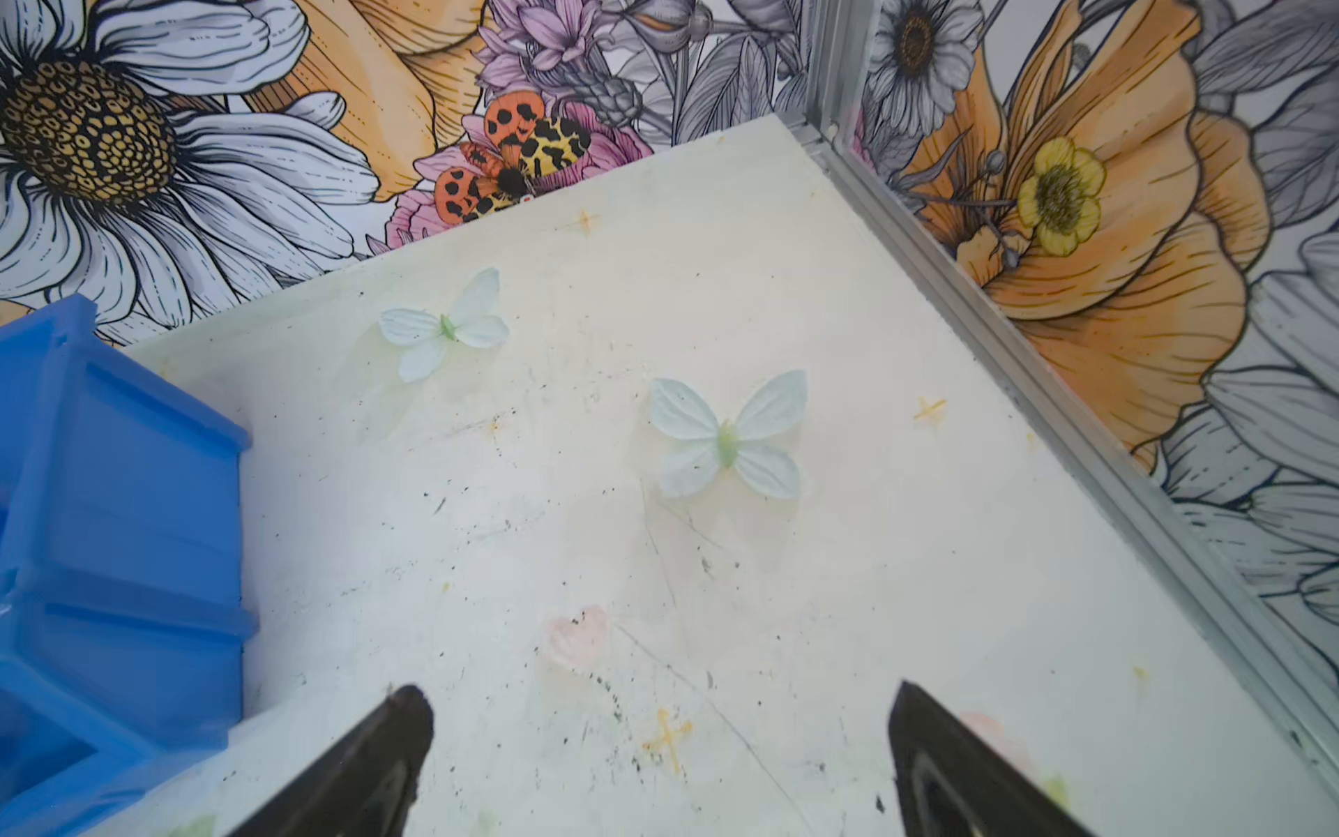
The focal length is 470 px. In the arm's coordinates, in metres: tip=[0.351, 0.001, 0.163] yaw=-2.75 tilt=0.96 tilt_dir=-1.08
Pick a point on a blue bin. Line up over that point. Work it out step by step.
Blue bin: pixel (127, 626)
Spot straight below the gripper: (699, 706)
Gap right in the picture ≈ -0.254 m
Gap up in the picture ≈ 0.032 m
Picture right, in the arm's axes = (cos(yaw), sin(yaw)) = (cos(-2.75), sin(-2.75)) = (-0.924, -0.382)
Picture up, in the arm's axes = (-sin(yaw), cos(yaw)) = (0.382, -0.924)
Move = gap right · picture right + gap up · picture up = -0.254 · (-0.924, -0.382) + 0.032 · (0.382, -0.924) = (0.247, 0.067) m
Target = tip + move = (0.351, 0.001) + (0.247, 0.067) = (0.598, 0.068) m
Length of the move = √(0.247² + 0.067²) = 0.256 m
Already lined up (within 0.02 m)? 0.256 ≥ 0.02, so no
